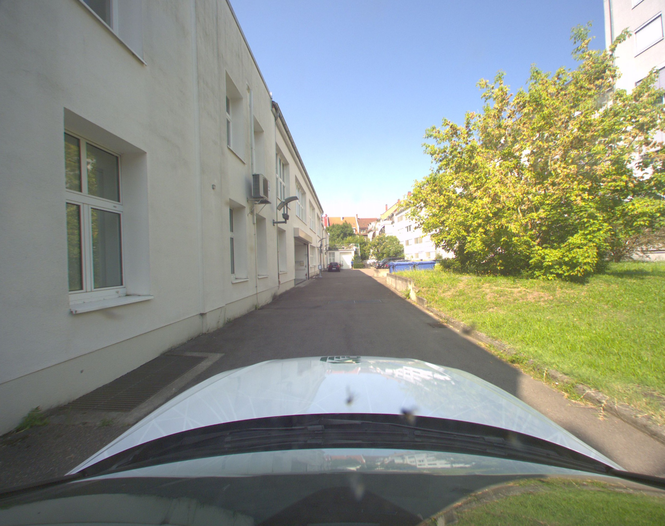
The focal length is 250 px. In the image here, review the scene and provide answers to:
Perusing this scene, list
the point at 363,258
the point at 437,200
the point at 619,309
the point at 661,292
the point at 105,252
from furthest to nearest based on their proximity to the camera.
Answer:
the point at 363,258 → the point at 437,200 → the point at 661,292 → the point at 619,309 → the point at 105,252

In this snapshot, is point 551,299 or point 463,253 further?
point 463,253

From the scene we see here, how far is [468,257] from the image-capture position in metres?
11.8

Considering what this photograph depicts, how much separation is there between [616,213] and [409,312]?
6597mm

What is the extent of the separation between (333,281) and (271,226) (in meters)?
9.88

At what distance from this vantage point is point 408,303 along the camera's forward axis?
29.5 ft

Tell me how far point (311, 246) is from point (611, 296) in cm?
2258

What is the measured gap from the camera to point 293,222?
16.1 metres

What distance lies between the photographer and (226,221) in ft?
21.7

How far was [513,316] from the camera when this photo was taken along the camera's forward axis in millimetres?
5588

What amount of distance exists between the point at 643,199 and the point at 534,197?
239 cm

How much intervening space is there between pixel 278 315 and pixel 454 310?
4.95m

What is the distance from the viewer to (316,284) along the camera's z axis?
17.4 metres

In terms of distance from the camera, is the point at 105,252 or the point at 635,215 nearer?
the point at 105,252

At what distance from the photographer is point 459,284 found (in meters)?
8.77

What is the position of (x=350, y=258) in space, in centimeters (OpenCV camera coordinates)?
(287, -55, 5217)

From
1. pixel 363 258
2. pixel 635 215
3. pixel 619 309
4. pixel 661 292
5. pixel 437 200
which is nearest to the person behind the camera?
pixel 619 309

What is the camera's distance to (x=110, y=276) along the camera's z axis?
405 centimetres

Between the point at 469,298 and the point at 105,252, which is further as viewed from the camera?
the point at 469,298

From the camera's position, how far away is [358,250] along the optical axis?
62452mm

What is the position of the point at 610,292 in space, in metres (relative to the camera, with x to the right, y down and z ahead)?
(6.83, 0.77, 6.22)

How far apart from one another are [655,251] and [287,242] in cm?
2195

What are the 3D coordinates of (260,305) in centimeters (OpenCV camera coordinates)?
(-280, 158, 911)
